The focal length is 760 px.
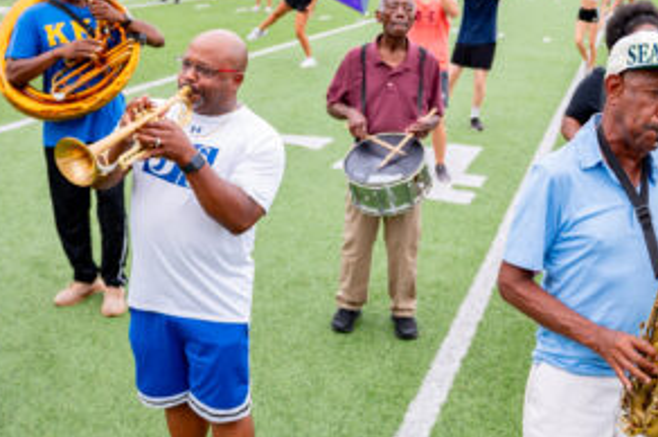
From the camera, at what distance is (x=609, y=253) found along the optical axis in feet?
8.36

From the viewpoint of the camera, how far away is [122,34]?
4.60 meters

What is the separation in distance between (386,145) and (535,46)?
43.7ft

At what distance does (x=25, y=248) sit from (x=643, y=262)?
5.67m

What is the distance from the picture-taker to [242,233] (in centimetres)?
325

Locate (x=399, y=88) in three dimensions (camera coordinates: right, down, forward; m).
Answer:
(0.51, -0.91, 5.30)

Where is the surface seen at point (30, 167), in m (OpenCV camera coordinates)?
(-3.26, -0.57, 8.80)

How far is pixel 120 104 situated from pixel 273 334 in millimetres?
1986

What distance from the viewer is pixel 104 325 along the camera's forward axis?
5.69m

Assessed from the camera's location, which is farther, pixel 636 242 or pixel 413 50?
pixel 413 50

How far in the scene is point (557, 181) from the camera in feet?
8.28

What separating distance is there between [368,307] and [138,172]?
2957mm

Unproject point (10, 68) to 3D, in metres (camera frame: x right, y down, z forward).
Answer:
(-1.87, -0.90, 4.72)

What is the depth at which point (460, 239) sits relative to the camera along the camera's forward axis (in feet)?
23.3

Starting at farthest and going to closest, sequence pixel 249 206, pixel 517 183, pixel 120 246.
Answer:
pixel 517 183
pixel 120 246
pixel 249 206

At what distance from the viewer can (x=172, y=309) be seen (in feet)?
11.0

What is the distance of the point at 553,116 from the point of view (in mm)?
11399

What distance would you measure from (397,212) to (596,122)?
8.05ft

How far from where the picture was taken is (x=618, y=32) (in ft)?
15.4

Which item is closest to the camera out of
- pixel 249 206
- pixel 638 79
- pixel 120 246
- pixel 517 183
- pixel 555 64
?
pixel 638 79

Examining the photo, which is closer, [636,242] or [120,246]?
[636,242]

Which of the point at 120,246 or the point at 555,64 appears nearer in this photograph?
the point at 120,246

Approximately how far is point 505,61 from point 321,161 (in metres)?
7.68
